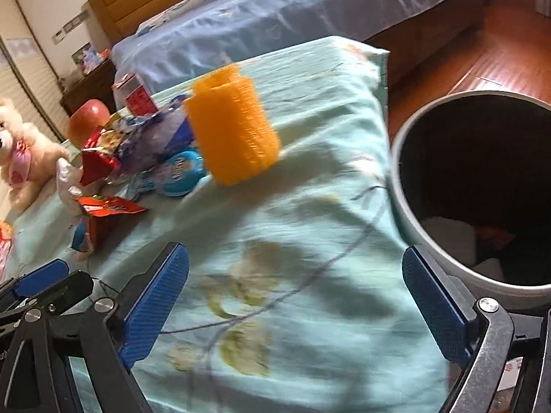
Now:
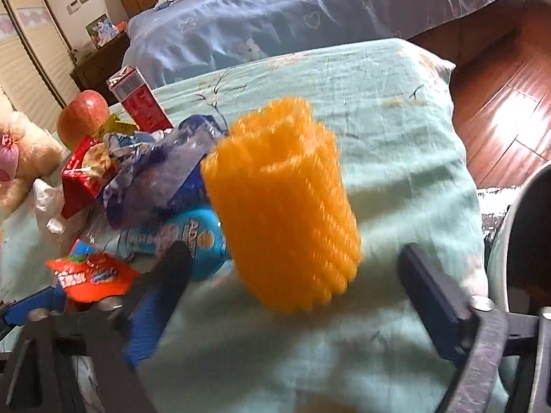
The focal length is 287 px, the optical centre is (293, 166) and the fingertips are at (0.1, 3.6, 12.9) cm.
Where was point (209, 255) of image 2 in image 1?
[190, 174]
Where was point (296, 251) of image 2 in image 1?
[232, 137]
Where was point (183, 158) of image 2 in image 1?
[174, 119]
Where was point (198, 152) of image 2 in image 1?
[184, 115]
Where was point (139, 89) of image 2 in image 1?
[138, 89]
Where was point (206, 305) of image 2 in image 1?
[187, 206]
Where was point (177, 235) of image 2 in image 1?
[169, 169]
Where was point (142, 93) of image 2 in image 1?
[140, 92]
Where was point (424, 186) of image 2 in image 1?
[329, 118]
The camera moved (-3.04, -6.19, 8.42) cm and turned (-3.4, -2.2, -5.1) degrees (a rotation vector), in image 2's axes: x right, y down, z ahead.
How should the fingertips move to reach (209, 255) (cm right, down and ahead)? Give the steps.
Match in image 1: (190, 174)
Lens distortion: small
With the camera's turn undone = (190, 174) rotated by (3.4, 2.2, 5.1) degrees = (203, 148)
Disparity in y = 148 − 255 = -107 px
Pixels from centre = 148 − 166 = -18 px
Depth = (focal length × move down − pixels from centre × move ahead) / disparity = (287 × (-6.19) − (-18) × 8.42) / (-107) = (-1776.53 − (-151.56)) / (-107) = -1624.97 / (-107) = 15.2 cm
Right of the camera ≈ -4.7 cm
Down from the camera ≈ 5.1 cm
From the fingertips = (right, down, depth) − fingertips = (-4.7, 5.1, 15.2) − (0.1, 3.6, 12.9) = (-4.8, 1.5, 2.3) cm
Between the fingers? no
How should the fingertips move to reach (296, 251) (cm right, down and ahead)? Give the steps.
Match in image 1: (232, 137)
Lens distortion: small
With the camera's turn undone = (232, 137) rotated by (3.4, 2.2, 5.1) degrees = (247, 115)
Disparity in y = 115 − 251 = -136 px
Pixels from centre = 115 − 166 = -51 px
Depth = (focal length × move down − pixels from centre × move ahead) / disparity = (287 × (-6.19) − (-51) × 8.42) / (-136) = (-1776.53 − (-429.42)) / (-136) = -1347.11 / (-136) = 9.9 cm
Right of the camera ≈ 0.1 cm
Down from the camera ≈ 3.1 cm
From the fingertips = (right, down, depth) − fingertips = (0.1, 3.1, 9.9) − (0.1, 3.6, 12.9) = (0.0, -0.5, -3.0) cm
Between the fingers? maybe
